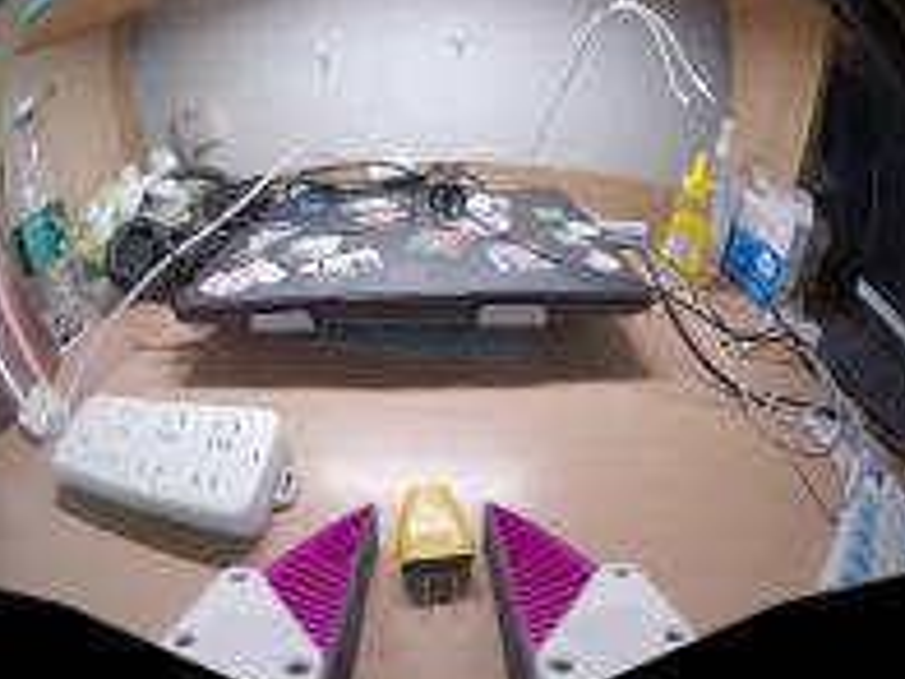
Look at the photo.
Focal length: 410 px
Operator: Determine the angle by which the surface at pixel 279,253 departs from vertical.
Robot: 90 degrees
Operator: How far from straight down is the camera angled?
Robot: 52 degrees
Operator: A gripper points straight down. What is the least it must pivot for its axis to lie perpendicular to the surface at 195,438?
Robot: 0 degrees
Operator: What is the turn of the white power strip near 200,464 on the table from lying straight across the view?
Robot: 1 degree
